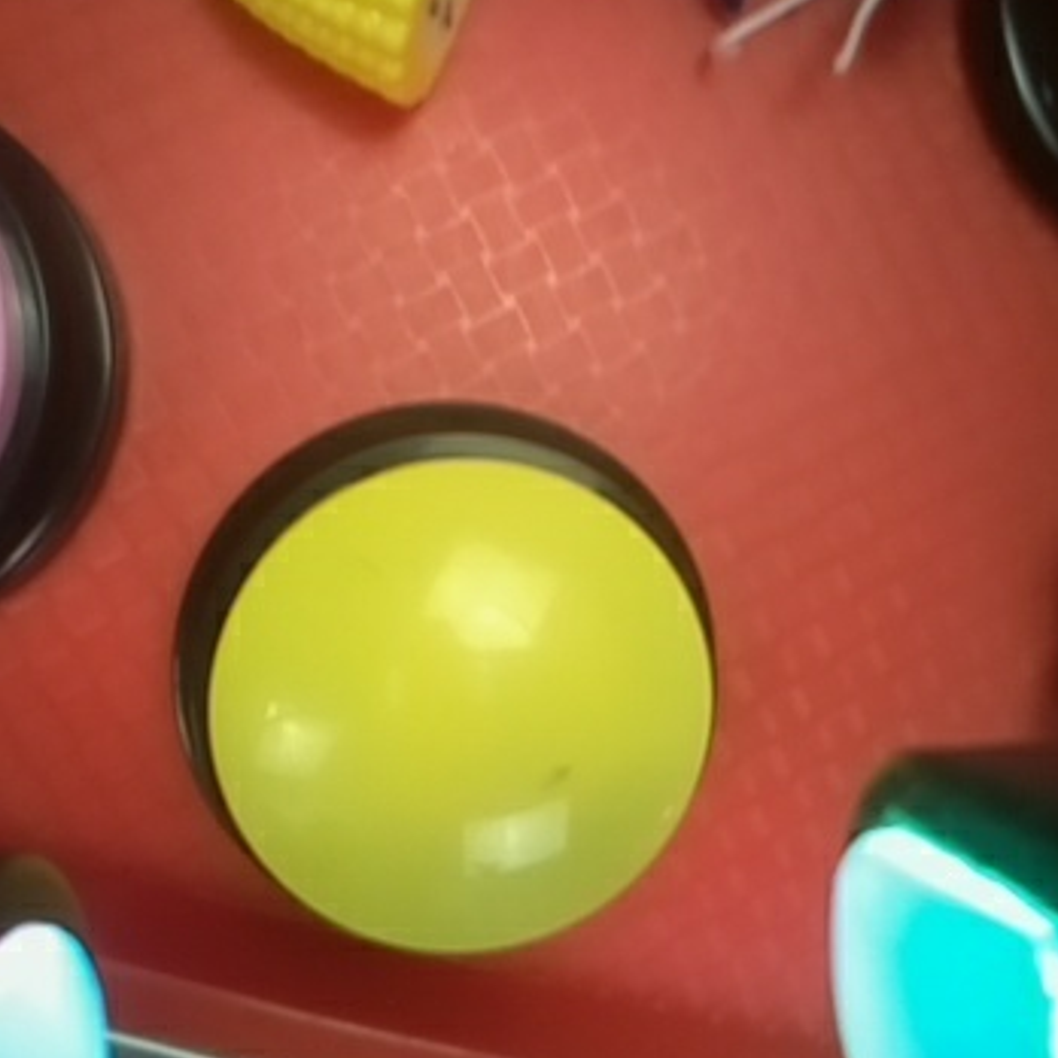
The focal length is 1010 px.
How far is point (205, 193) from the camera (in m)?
0.158
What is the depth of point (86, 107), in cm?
15.5
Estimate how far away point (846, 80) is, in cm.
17.0
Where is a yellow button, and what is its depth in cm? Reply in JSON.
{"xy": [460, 697], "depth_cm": 13.5}
